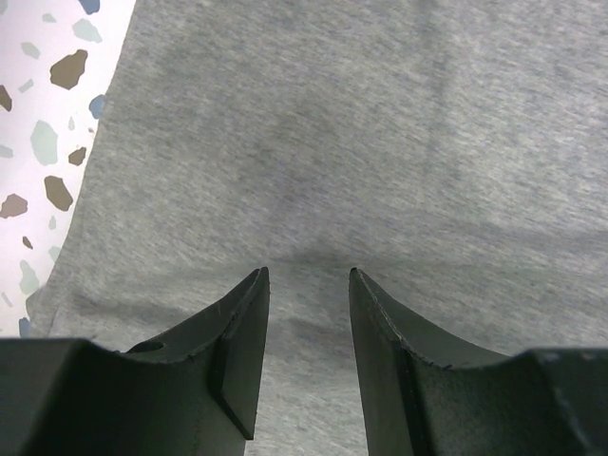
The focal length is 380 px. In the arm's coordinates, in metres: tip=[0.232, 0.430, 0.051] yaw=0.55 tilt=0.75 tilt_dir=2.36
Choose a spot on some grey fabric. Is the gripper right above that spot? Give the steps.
Grey fabric: pixel (416, 142)
Going straight down, the gripper lands at: (324, 259)
Gap right in the image ≈ 0.042 m
Gap up in the image ≈ 0.055 m
Image right, in the arm's axes = (cos(yaw), sin(yaw)) = (cos(0.55), sin(0.55)) = (0.853, 0.523)
Image up, in the arm's axes = (-sin(yaw), cos(yaw)) = (-0.523, 0.853)
Move = gap right × image right + gap up × image up = 0.042 × (0.853, 0.523) + 0.055 × (-0.523, 0.853) = (0.007, 0.069) m
New position = tip + move = (0.232, 0.430) + (0.007, 0.069) = (0.239, 0.499) m
Distance to move = √(0.007² + 0.069²) = 0.069 m
Lined up (within 0.02 m)? 0.069 ≥ 0.02, so no
